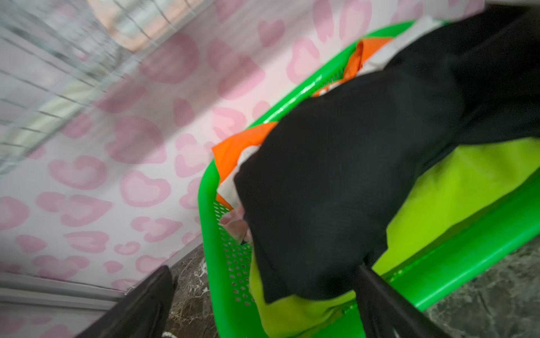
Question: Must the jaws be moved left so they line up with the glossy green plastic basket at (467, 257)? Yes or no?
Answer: no

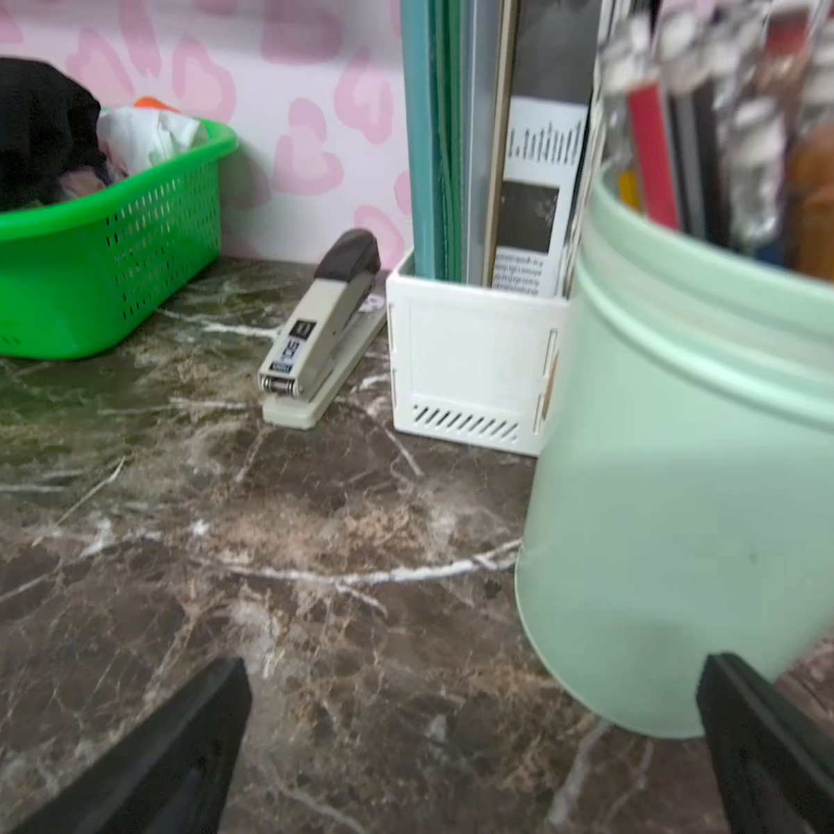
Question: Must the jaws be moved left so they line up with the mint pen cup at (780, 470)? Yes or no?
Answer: no

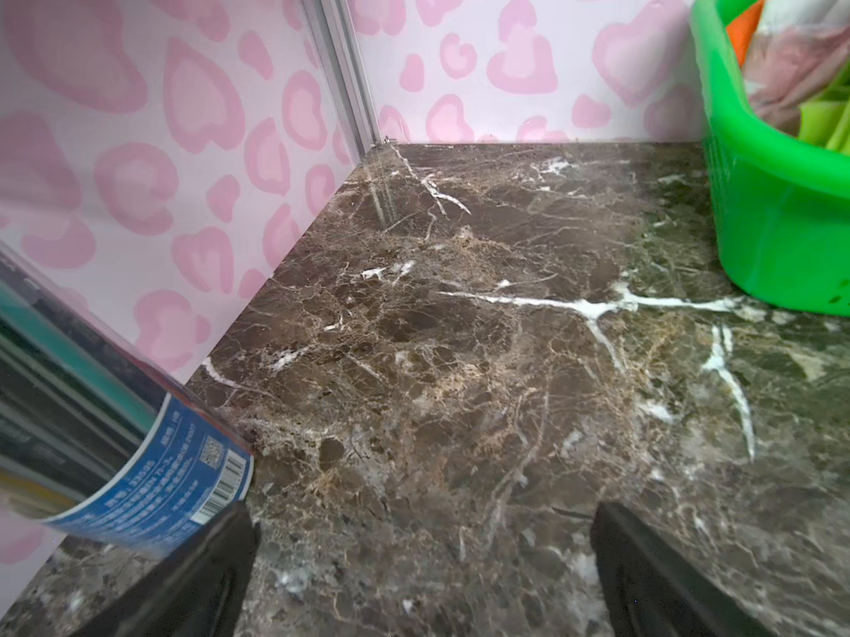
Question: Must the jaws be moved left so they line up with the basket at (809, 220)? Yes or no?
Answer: no

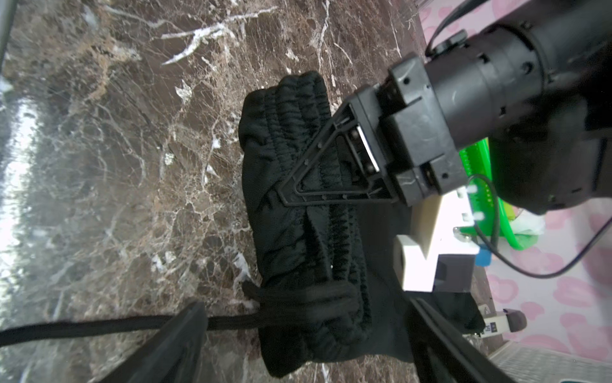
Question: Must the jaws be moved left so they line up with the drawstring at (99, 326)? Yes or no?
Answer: yes

